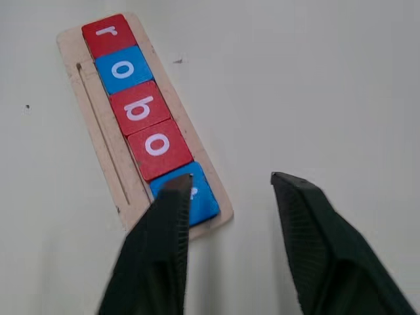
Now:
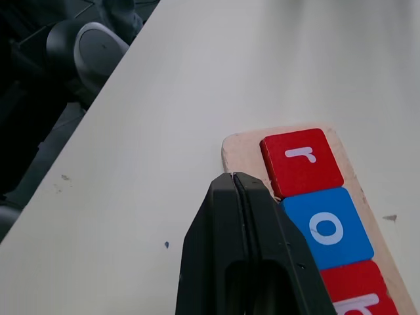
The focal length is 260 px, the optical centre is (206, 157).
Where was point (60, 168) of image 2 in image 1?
out of view
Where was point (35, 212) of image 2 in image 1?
out of view
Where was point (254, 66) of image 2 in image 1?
out of view
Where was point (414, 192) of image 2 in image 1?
[196, 43]
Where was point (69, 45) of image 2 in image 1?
out of view
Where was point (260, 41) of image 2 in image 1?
out of view
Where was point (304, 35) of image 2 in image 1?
out of view
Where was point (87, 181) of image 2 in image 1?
out of view
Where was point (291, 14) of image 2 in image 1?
out of view
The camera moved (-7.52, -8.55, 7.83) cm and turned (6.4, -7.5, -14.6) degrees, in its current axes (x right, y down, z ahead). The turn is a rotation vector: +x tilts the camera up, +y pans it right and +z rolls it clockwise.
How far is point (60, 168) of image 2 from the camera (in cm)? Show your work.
Same point in image 1: out of view, so can't triangulate
Depth ≈ 14.6 cm
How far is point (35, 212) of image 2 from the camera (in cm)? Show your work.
Same point in image 1: out of view, so can't triangulate
Depth ≈ 13.6 cm
